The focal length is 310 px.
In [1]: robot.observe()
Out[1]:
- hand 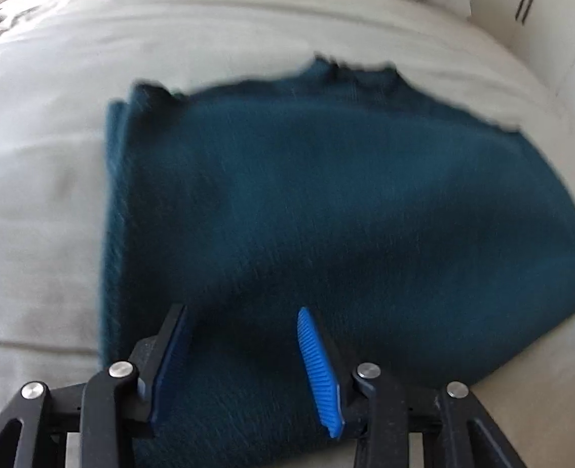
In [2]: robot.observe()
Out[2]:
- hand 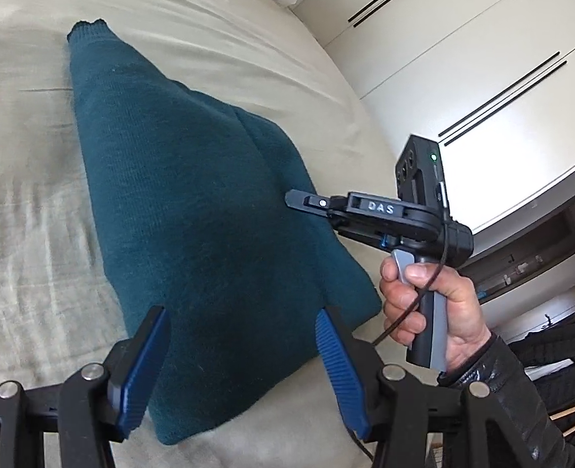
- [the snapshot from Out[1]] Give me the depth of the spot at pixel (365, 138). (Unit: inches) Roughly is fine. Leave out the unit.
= 8
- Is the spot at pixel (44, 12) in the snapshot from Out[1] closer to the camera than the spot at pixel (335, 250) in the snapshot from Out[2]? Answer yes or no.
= No
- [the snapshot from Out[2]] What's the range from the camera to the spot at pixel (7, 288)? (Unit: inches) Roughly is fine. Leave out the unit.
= 4
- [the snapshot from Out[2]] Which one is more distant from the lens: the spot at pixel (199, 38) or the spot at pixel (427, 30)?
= spot at pixel (427, 30)
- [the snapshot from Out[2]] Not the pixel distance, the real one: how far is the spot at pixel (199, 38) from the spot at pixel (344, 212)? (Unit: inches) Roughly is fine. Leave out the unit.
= 15
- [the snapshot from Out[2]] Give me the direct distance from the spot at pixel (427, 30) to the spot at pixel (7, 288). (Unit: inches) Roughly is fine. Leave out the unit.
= 84
